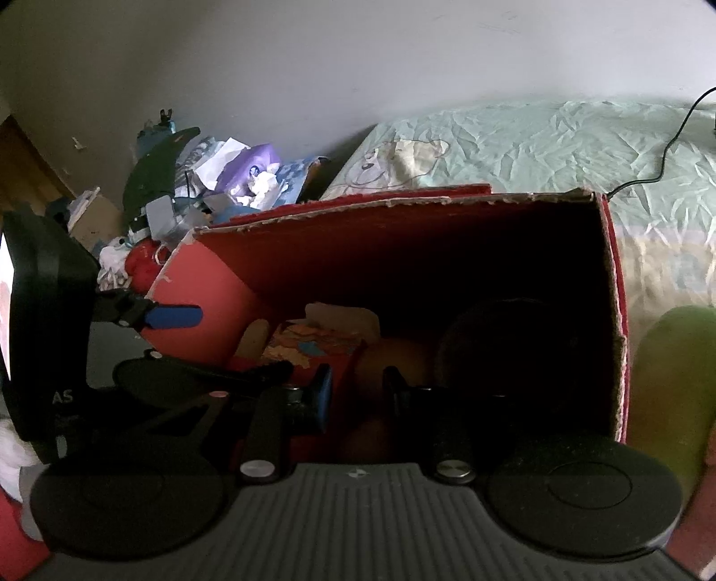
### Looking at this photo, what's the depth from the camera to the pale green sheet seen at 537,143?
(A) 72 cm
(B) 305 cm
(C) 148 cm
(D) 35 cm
D

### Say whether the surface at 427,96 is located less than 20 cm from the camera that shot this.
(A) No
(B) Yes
A

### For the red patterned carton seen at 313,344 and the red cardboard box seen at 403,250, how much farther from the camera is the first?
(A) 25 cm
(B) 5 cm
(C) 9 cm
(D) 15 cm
B

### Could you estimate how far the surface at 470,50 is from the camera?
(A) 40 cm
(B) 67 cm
A

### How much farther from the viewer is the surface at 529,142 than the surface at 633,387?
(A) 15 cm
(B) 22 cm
B

